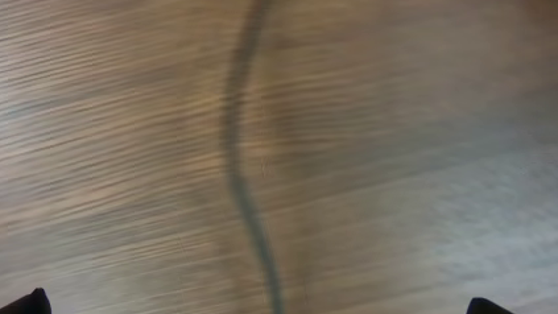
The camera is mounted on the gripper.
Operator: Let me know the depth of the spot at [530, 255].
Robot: 24.1 cm
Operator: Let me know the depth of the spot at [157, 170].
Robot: 19.4 cm
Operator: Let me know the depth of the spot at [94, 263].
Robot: 20.3 cm
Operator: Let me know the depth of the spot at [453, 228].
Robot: 22.8 cm
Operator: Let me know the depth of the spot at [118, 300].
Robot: 21.1 cm
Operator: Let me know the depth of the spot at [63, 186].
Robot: 19.0 cm
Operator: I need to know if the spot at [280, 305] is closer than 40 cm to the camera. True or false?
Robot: True
